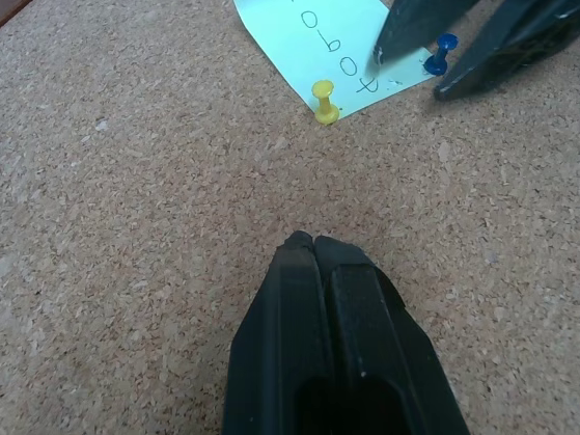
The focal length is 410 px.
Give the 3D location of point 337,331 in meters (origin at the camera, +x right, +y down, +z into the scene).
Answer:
(0.007, 0.017, 0.062)

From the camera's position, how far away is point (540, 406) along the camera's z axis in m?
0.09

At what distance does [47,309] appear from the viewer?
101 mm

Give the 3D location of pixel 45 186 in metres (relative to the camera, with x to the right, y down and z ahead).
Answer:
(-0.075, -0.010, 0.123)

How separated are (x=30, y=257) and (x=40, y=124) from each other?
5.4 centimetres

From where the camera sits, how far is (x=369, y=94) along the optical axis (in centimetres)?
13.8

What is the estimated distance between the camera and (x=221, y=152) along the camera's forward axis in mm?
127

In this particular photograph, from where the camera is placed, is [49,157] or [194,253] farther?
[49,157]

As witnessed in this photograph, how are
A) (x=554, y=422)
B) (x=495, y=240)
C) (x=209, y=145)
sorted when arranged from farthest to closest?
(x=209, y=145) > (x=495, y=240) > (x=554, y=422)

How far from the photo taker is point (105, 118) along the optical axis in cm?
13.8

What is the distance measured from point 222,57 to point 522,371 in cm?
13.6

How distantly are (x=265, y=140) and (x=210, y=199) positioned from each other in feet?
0.09

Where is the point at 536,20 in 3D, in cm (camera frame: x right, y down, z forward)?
(6.7, -5.4, 11.2)

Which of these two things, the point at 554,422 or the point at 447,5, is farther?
the point at 447,5

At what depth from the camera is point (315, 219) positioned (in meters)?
0.11

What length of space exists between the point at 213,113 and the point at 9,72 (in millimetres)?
88

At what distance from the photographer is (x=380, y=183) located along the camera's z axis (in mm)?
119

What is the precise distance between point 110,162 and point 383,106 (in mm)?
90

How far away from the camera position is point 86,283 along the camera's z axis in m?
0.10

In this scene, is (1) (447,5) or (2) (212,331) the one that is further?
(1) (447,5)

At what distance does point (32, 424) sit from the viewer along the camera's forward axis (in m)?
0.09

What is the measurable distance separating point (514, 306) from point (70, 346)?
0.349 ft

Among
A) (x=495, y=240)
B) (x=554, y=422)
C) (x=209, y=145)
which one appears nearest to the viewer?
(x=554, y=422)
